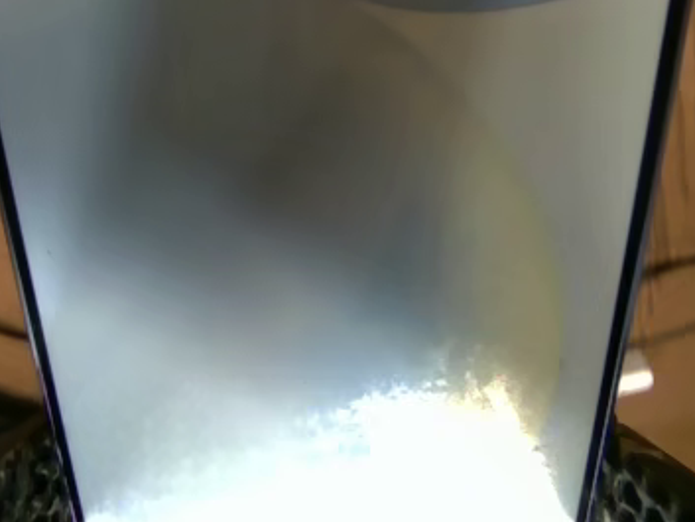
Q: the depth at pixel (522, 353) in cm? Roughly is fine.
A: 8
Q: Can you tell if pixel (583, 101) is more than 5 cm away from the camera? Answer yes or no.
A: yes
Q: What depth would a depth sensor at the camera report for pixel (526, 298) in cm? Roughly is fine.
A: 8
Q: how far away is pixel (384, 164) from the camera in this shot
Give it in cm. Roughly is fine.
A: 7
